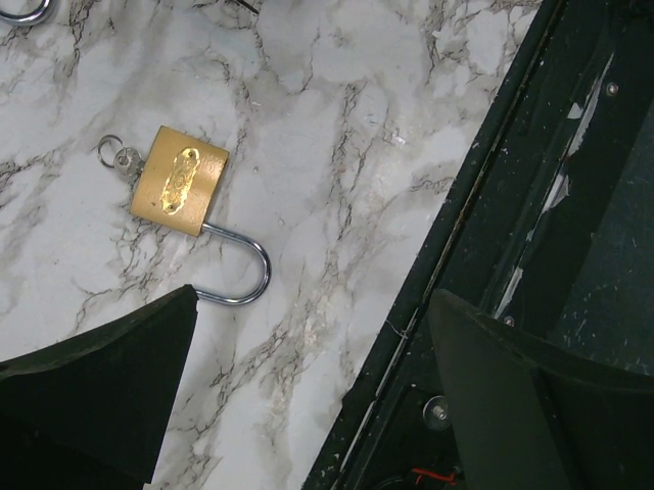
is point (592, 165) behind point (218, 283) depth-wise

yes

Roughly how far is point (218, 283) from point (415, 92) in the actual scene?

224mm

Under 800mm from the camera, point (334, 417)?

yes

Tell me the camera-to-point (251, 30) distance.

304mm

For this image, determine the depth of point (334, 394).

326mm

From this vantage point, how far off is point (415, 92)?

333mm

